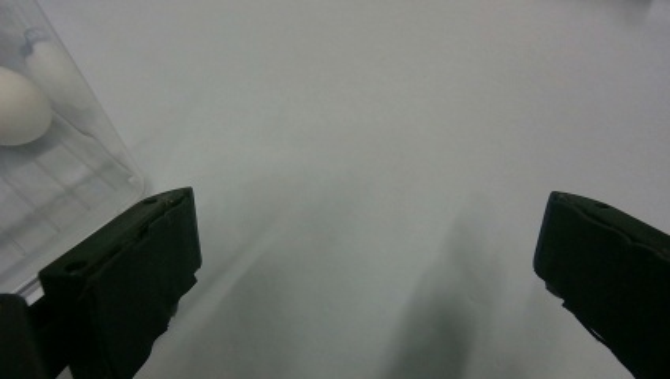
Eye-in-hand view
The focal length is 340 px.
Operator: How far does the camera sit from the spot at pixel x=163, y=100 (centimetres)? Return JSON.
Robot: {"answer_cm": 15.1}
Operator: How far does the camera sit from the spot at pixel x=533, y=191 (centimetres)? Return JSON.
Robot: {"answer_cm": 14.7}
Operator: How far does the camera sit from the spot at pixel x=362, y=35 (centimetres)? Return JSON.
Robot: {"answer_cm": 19.4}
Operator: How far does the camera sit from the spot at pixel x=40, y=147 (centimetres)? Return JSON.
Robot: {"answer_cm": 13.0}
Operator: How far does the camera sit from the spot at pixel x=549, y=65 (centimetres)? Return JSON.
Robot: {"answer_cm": 19.9}
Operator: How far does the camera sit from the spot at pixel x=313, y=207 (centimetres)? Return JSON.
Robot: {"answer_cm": 13.1}
